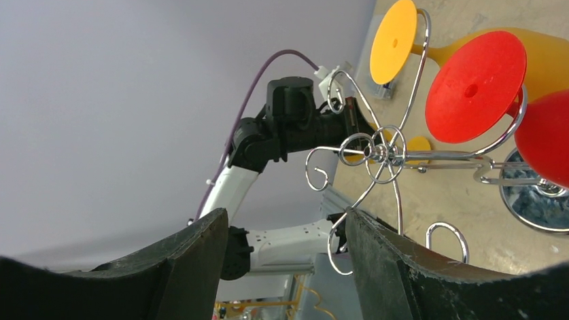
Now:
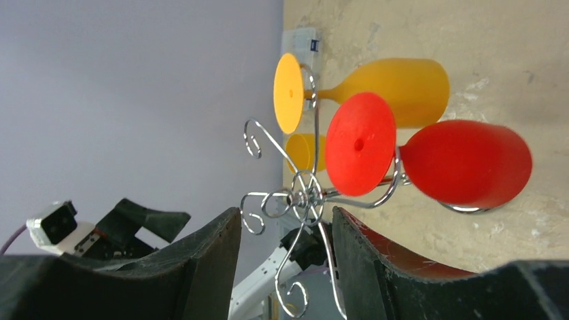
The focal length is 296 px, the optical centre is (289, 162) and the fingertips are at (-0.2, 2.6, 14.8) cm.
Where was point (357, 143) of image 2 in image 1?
[469, 89]
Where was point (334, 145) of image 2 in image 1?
[437, 95]
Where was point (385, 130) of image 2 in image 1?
[510, 71]
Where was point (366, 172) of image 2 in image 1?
[476, 117]
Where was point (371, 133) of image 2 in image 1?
[490, 76]
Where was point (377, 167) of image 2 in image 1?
[492, 111]
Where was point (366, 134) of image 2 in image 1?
[483, 78]
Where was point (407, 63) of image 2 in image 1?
[531, 35]
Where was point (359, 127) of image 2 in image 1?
[474, 72]
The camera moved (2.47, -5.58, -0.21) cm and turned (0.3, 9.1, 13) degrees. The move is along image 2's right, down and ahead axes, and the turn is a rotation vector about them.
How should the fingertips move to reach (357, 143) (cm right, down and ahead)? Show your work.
Same point in image 1: (469, 89)
Lens distortion: small
Corrected for the turn = (469, 89) rotated by (-0.3, -9.1, -13) degrees = (391, 65)
Shift in y = 65 - 143 = -78 px
Pixels from centre = 65 - 162 = -97 px
Depth = (focal length × move down - pixels from centre × move ahead) / shift = (296 × (-5.58) - (-97) × (-0.21)) / (-78) = (-1651.68 - 20.37) / (-78) = -1672.05 / (-78) = 21.4 cm
Right of the camera = (x - centre x) × depth / focal length = (357 - 289) × 21.4 / 296 = 4.9 cm
Down from the camera = (y - centre y) × depth / focal length = (143 - 162) × 21.4 / 296 = -1.4 cm
Offset = (right, down, depth) - fingertips = (4.9, -1.4, 21.4) - (-0.2, 2.6, 14.8) = (5.1, -4.0, 6.6) cm
Is that point where the fingertips would close? no
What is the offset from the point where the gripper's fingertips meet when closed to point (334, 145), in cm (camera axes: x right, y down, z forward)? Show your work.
Same point in image 1: (437, 95)
Lens distortion: small
Corrected for the turn = (437, 95) rotated by (-0.3, -9.1, -13) degrees = (365, 76)
Shift in y = 76 - 145 = -69 px
Pixels from centre = 76 - 162 = -86 px
Depth = (focal length × move down - pixels from centre × move ahead) / shift = (296 × (-5.58) - (-86) × (-0.21)) / (-69) = (-1651.68 - 18.06) / (-69) = -1669.74 / (-69) = 24.2 cm
Right of the camera = (x - centre x) × depth / focal length = (334 - 289) × 24.2 / 296 = 3.7 cm
Down from the camera = (y - centre y) × depth / focal length = (145 - 162) × 24.2 / 296 = -1.4 cm
Offset = (right, down, depth) - fingertips = (3.7, -1.4, 24.2) - (-0.2, 2.6, 14.8) = (3.9, -4.0, 9.4) cm
Is that point where the fingertips would close? no
